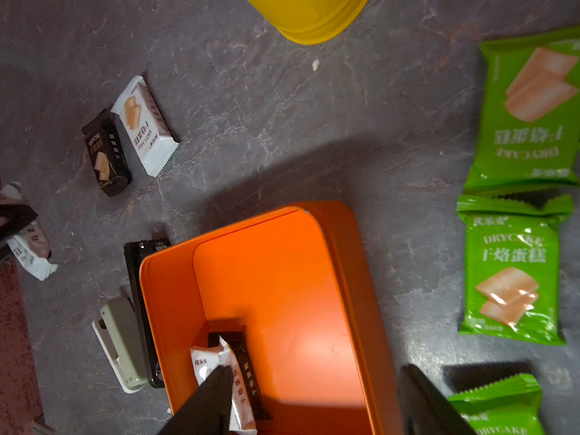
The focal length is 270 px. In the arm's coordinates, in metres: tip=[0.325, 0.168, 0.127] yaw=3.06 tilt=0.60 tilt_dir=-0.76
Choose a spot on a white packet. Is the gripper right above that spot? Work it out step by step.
White packet: at (215, 357)
Going straight down, the gripper lands at: (386, 289)
Error right in the image ≈ -0.137 m
Error up in the image ≈ -0.068 m
Image right, in the arm's axes = (cos(yaw), sin(yaw)) = (cos(3.06), sin(3.06)) = (-0.997, 0.082)
Image up, in the arm's axes = (-sin(yaw), cos(yaw)) = (-0.082, -0.997)
Move = error right × image right + error up × image up = -0.137 × (-0.997, 0.082) + (-0.068) × (-0.082, -0.997) = (0.142, 0.057) m
Target = tip + move = (0.325, 0.168) + (0.142, 0.057) = (0.467, 0.225) m
Length of the move = √(0.142² + 0.057²) = 0.153 m
Lined up (within 0.02 m)? 0.153 ≥ 0.02, so no
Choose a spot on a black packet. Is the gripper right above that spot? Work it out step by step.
Black packet: at (102, 138)
Going straight down, the gripper lands at: (386, 289)
Error right in the image ≈ -0.325 m
Error up in the image ≈ 0.126 m
Image right, in the arm's axes = (cos(yaw), sin(yaw)) = (cos(3.06), sin(3.06)) = (-0.997, 0.082)
Image up, in the arm's axes = (-sin(yaw), cos(yaw)) = (-0.082, -0.997)
Move = error right × image right + error up × image up = -0.325 × (-0.997, 0.082) + 0.126 × (-0.082, -0.997) = (0.314, -0.152) m
Target = tip + move = (0.325, 0.168) + (0.314, -0.152) = (0.639, 0.016) m
Length of the move = √(0.314² + (-0.152)²) = 0.349 m
Lined up (within 0.02 m)? 0.349 ≥ 0.02, so no
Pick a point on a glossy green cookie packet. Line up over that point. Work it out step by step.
Glossy green cookie packet: at (499, 408)
Going straight down, the gripper lands at: (386, 289)
Error right in the image ≈ 0.073 m
Error up in the image ≈ -0.054 m
Image right, in the arm's axes = (cos(yaw), sin(yaw)) = (cos(3.06), sin(3.06)) = (-0.997, 0.082)
Image up, in the arm's axes = (-sin(yaw), cos(yaw)) = (-0.082, -0.997)
Move = error right × image right + error up × image up = 0.073 × (-0.997, 0.082) + (-0.054) × (-0.082, -0.997) = (-0.068, 0.060) m
Target = tip + move = (0.325, 0.168) + (-0.068, 0.060) = (0.257, 0.228) m
Length of the move = √((-0.068)² + 0.060²) = 0.091 m
Lined up before moving (within 0.02 m)? 0.091 ≥ 0.02, so no
